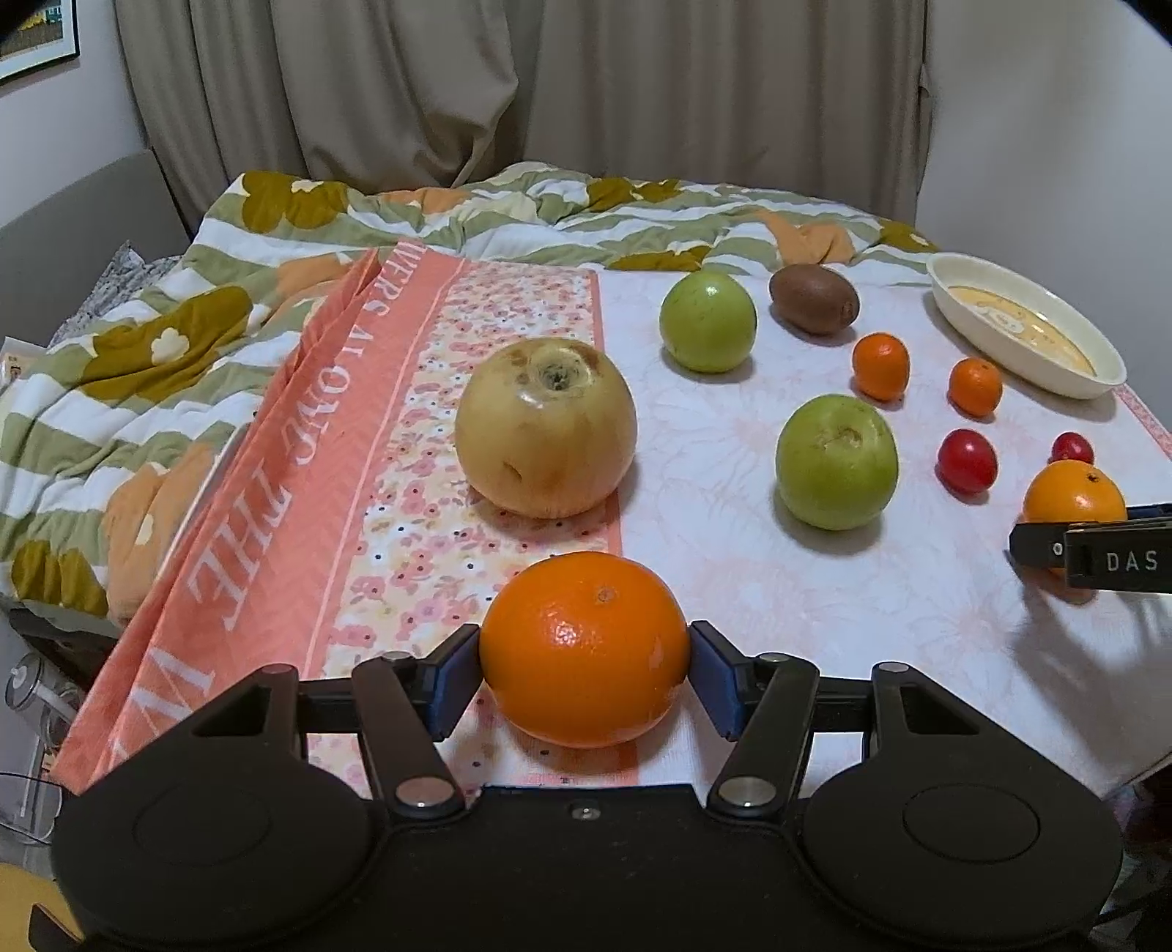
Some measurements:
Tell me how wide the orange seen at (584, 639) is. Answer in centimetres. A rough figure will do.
5

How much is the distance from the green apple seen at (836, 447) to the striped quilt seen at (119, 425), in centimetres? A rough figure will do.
87

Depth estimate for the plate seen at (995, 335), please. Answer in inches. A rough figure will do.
11

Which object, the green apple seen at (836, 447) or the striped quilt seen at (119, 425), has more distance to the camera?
striped quilt

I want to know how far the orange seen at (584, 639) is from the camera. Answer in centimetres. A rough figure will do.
13

